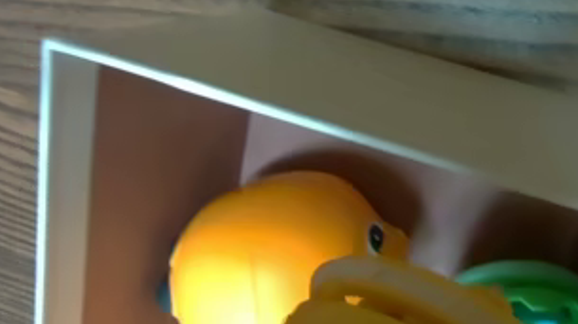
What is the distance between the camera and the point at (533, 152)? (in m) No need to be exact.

0.11

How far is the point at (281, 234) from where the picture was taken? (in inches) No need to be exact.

7

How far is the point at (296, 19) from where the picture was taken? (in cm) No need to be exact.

20

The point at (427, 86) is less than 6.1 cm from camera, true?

no

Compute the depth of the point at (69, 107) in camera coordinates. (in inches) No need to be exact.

5

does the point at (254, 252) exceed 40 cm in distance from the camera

no

